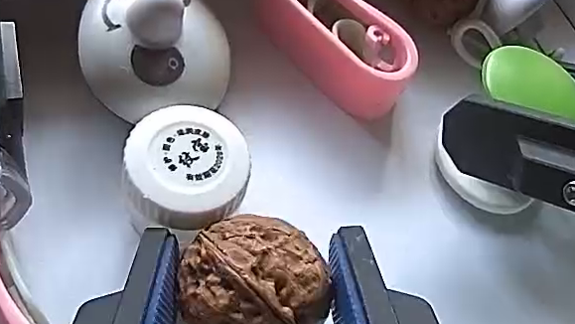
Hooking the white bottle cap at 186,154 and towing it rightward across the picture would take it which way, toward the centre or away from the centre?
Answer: toward the centre
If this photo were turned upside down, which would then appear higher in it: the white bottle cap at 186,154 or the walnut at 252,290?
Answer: the walnut
